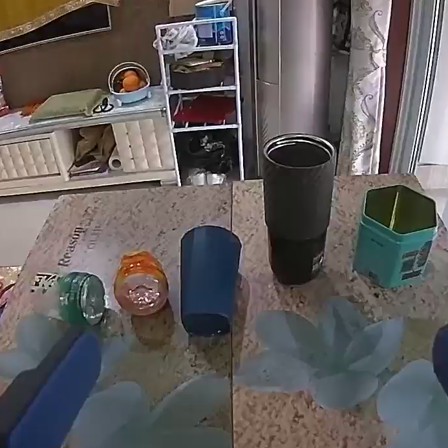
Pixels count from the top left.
If this photo were flipped vertically, top to bottom, would the tall black tumbler be on the left or right side of the blue cup?
=> right
Which way should a virtual pan shift the view, right or left, so that the teal tin at (x=399, y=217) drifts toward the centre?
=> right
After turning the image 90 degrees clockwise, is the blue cup below or above the tall black tumbler?
=> above
